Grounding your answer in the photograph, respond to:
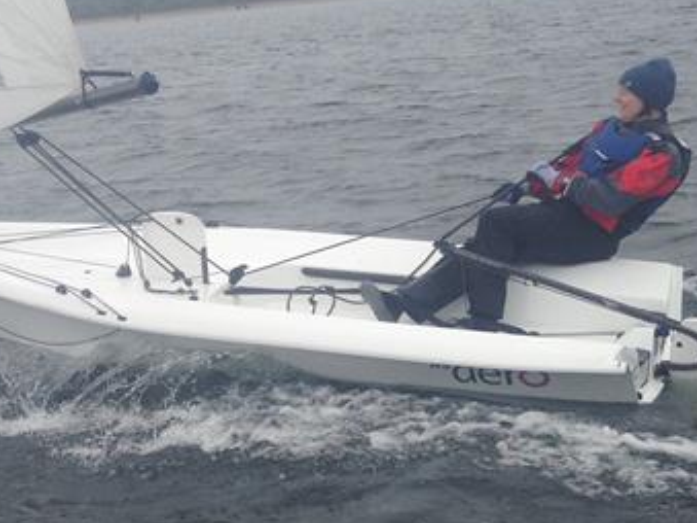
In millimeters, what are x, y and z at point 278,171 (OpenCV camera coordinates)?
(-789, -999, 13282)

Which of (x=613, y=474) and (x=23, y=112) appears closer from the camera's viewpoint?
(x=613, y=474)

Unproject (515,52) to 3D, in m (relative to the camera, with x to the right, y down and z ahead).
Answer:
(3.74, -4.76, 27.70)

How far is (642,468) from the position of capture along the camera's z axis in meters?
5.21

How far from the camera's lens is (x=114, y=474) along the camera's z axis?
5378mm

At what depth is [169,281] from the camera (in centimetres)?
669

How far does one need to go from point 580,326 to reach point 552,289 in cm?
23

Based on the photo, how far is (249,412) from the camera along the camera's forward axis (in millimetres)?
5965

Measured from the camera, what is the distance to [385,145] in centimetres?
1461

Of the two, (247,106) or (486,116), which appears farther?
(247,106)

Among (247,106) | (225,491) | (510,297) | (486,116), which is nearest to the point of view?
(225,491)

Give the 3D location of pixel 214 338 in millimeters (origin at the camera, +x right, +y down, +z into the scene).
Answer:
(-652, 375, 5758)

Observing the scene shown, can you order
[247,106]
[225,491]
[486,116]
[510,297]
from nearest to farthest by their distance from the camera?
[225,491] → [510,297] → [486,116] → [247,106]

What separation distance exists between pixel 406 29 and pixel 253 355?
40.0 m

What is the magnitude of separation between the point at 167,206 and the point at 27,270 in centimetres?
455

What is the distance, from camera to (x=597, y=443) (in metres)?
5.47

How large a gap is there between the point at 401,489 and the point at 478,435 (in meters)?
0.63

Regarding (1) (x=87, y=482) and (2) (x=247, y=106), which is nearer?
(1) (x=87, y=482)

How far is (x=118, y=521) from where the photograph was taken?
491cm

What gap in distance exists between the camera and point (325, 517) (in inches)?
193

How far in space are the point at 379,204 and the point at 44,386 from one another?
4.85m

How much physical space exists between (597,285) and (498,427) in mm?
931

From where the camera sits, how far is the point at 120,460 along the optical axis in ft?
18.2
